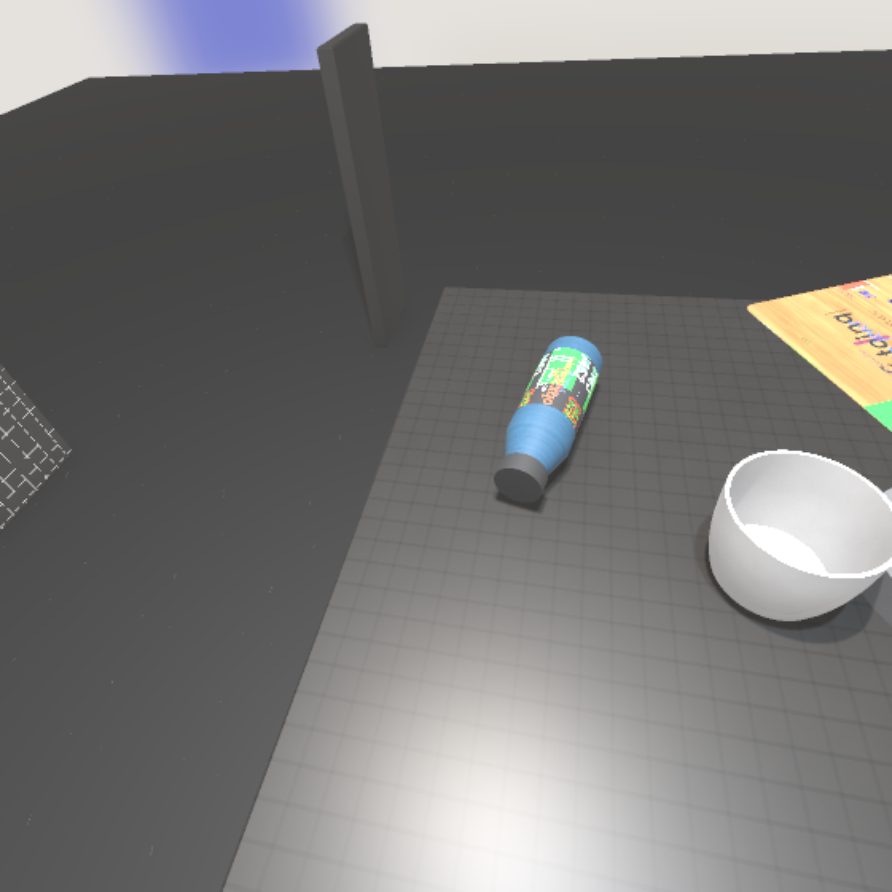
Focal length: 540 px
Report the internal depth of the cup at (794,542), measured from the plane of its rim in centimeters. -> 5.4 centimetres
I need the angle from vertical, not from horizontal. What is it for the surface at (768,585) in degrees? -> 4 degrees
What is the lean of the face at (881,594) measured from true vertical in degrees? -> 0 degrees
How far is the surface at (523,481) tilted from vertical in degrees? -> 1 degree
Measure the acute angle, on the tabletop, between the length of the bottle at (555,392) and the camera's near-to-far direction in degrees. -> 28 degrees
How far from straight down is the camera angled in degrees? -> 44 degrees
